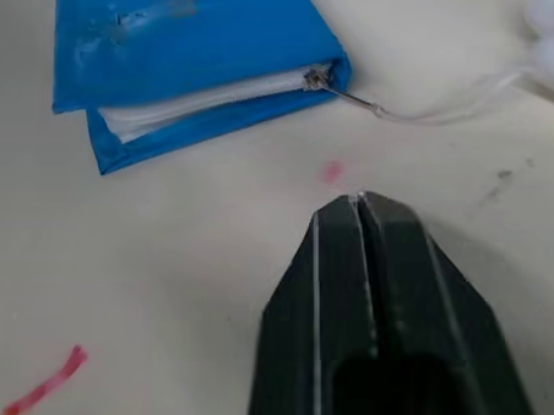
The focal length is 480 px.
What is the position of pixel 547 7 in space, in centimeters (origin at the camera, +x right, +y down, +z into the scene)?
(7.9, -5.8, 13.0)

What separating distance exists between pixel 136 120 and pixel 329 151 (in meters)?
0.06

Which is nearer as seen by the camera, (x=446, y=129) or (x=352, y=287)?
(x=352, y=287)

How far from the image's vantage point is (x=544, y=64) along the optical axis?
12.7 cm

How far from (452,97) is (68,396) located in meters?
0.14

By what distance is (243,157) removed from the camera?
0.499 feet

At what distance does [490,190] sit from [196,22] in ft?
0.34

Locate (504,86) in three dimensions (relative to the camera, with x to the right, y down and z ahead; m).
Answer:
(0.072, -0.038, 0.144)

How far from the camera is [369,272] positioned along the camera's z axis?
2.65 inches

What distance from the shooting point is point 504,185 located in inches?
4.88

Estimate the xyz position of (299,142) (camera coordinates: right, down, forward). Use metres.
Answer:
(0.007, -0.021, 0.150)

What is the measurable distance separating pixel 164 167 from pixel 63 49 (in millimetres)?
47

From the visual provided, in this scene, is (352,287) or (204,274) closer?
(352,287)

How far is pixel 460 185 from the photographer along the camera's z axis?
0.415ft

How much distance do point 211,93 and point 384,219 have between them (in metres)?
0.08

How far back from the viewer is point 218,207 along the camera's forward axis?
0.468 ft

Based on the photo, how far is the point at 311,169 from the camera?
14.3cm

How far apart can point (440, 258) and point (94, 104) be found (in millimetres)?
106

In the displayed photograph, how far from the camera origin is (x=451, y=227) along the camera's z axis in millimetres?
119

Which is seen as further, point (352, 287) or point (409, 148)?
point (409, 148)

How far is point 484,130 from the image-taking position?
13.6 cm
